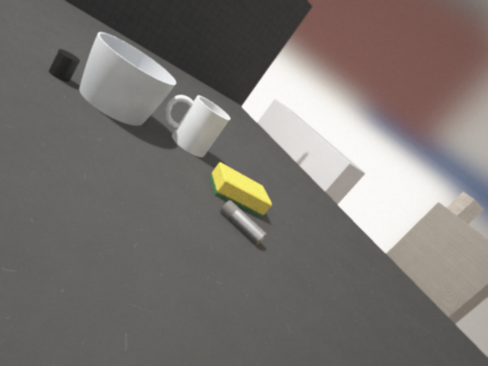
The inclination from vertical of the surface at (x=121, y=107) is 10 degrees.
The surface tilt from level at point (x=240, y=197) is 89 degrees.
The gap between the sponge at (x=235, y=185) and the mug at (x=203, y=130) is 6 cm.
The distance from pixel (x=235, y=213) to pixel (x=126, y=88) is 24 cm.
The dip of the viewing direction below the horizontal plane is 17 degrees.
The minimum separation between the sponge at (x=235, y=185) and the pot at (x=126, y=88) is 14 cm.
